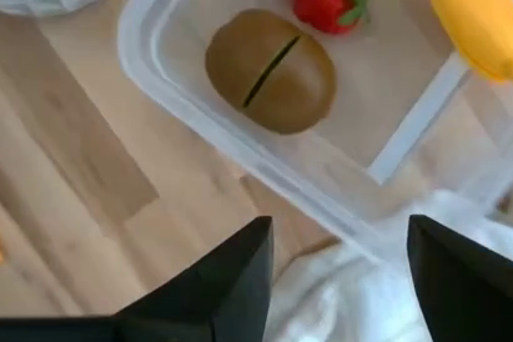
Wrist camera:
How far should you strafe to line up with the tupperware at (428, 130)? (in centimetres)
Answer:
Probably 5.8 cm to the right.
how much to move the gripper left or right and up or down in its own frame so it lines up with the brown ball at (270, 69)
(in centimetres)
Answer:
Shift 2.8 cm to the left and 3.1 cm up.
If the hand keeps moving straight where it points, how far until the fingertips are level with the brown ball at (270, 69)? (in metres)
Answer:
Around 0.093 m forward.
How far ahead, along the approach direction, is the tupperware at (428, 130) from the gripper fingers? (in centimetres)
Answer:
12.6 cm or so.
